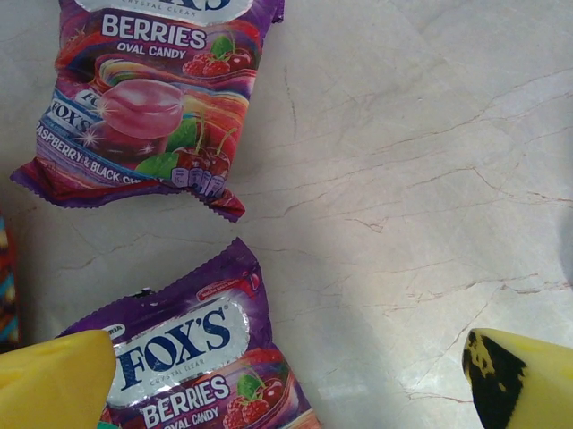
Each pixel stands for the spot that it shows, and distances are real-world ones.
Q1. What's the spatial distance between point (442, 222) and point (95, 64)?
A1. About 21.1 centimetres.

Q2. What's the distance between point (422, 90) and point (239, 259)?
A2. About 14.5 centimetres.

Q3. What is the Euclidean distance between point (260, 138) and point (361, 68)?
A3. About 7.3 centimetres.

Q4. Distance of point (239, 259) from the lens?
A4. About 19.6 centimetres.

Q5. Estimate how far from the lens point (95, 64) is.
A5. About 18.4 centimetres.

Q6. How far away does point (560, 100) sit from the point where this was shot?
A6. About 19.7 centimetres.

